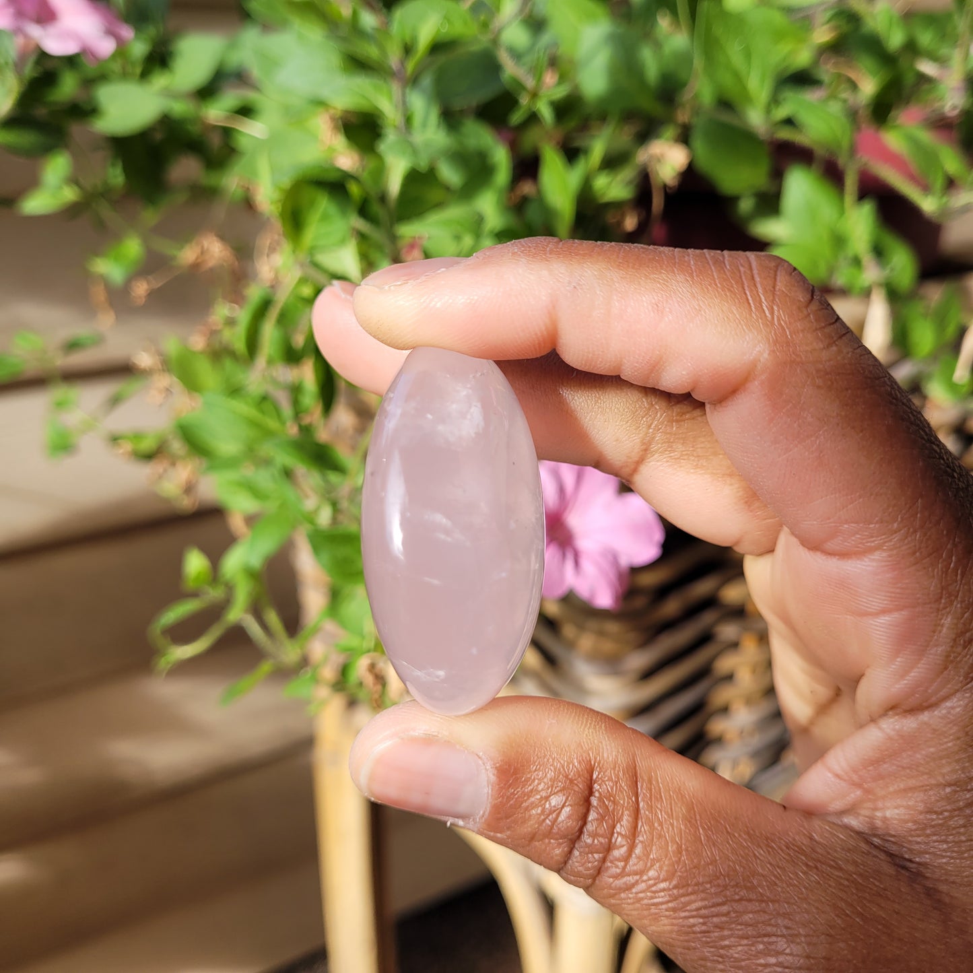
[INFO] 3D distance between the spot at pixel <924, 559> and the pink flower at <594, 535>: 11 cm
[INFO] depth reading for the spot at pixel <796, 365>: 31 cm
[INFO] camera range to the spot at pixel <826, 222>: 39 cm
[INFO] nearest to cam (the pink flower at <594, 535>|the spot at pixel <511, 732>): the spot at pixel <511, 732>
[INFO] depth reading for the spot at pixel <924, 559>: 31 cm
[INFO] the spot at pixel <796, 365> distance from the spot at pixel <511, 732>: 11 cm
